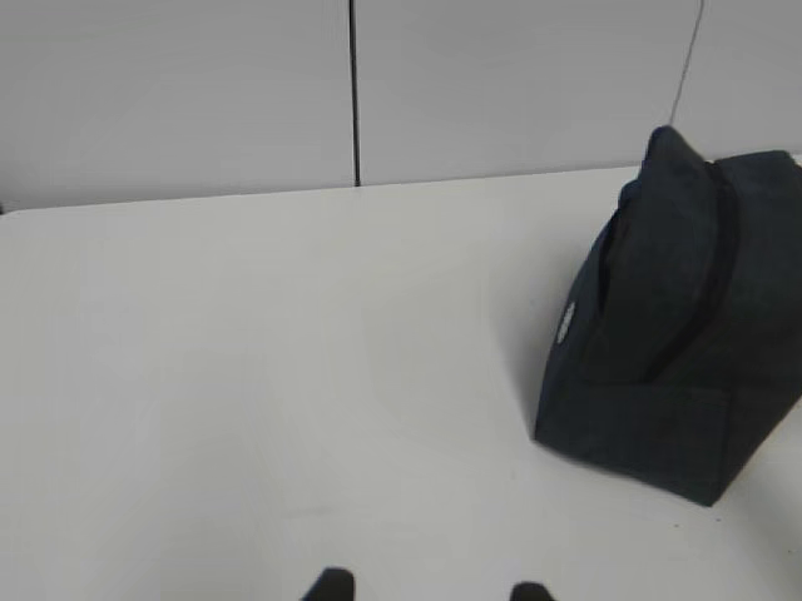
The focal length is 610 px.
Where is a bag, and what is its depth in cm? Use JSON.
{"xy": [677, 363], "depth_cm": 36.8}
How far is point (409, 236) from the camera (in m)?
0.623
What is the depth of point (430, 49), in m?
0.638
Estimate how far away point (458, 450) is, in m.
0.434
